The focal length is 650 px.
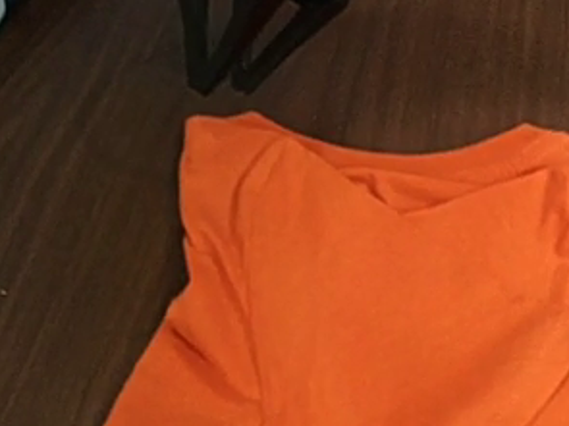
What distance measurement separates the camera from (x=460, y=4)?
451mm

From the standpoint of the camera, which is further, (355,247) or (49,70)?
(49,70)

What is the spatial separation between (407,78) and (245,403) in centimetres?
23.5

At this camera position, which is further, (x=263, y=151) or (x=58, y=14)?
(x=58, y=14)

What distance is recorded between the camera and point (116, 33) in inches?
18.17

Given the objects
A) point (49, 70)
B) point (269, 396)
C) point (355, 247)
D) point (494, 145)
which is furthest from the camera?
point (49, 70)

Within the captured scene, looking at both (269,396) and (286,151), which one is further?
(286,151)

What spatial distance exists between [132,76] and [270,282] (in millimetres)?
199

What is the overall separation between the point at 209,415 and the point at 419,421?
0.312 feet

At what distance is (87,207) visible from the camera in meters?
0.371

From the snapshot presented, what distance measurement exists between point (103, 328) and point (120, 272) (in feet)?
0.112

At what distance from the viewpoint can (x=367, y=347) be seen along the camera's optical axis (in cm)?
29.9

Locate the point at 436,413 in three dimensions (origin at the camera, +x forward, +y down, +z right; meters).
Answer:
(0.280, 0.090, 0.070)

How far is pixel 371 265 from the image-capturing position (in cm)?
32.5

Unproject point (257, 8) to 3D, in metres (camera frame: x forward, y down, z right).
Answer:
(0.286, -0.093, -0.011)

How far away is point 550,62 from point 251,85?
0.213m

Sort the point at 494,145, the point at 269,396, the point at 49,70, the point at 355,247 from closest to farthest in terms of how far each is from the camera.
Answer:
1. the point at 269,396
2. the point at 355,247
3. the point at 494,145
4. the point at 49,70

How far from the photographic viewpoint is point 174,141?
1.295 ft

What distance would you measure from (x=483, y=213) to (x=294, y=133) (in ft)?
0.405

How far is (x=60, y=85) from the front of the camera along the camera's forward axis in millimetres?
434

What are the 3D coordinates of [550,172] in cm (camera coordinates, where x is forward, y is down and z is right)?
(33.4, -2.1, 14.5)

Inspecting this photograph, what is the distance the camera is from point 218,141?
14.21 inches

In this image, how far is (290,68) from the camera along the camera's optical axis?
0.424m
